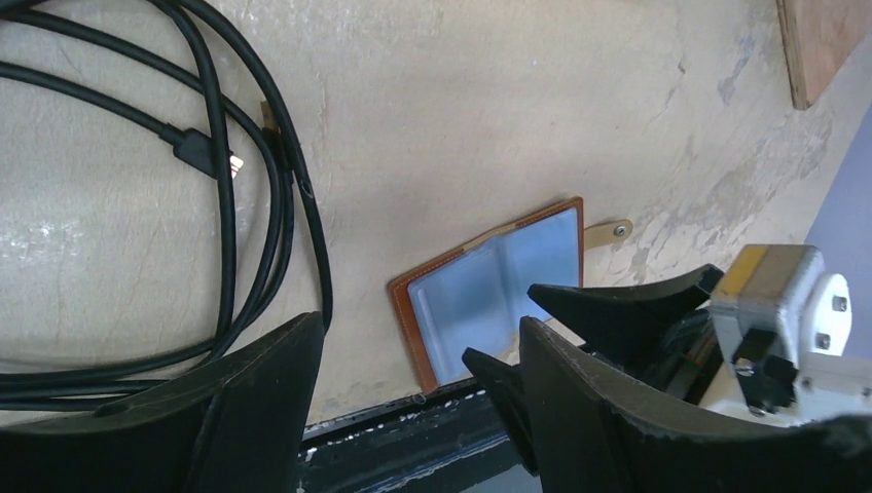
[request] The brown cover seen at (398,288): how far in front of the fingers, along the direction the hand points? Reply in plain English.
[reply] 0.087 metres more.
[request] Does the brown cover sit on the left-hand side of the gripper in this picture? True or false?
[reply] true
